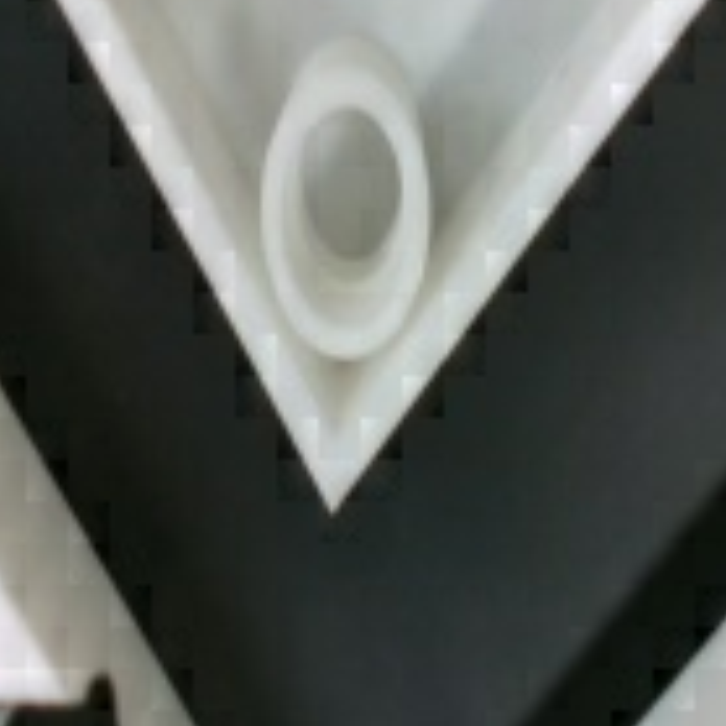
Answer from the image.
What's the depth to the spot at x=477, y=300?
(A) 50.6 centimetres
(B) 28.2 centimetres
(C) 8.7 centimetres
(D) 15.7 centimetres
D
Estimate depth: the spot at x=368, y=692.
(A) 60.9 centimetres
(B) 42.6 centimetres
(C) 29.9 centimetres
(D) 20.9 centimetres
D
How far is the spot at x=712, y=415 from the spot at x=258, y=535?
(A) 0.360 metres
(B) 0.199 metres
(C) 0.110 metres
C
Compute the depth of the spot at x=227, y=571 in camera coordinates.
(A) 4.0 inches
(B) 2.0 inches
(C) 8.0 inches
C
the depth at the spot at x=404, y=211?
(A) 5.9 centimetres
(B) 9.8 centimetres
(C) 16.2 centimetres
C
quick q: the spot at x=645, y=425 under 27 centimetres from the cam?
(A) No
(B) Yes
B
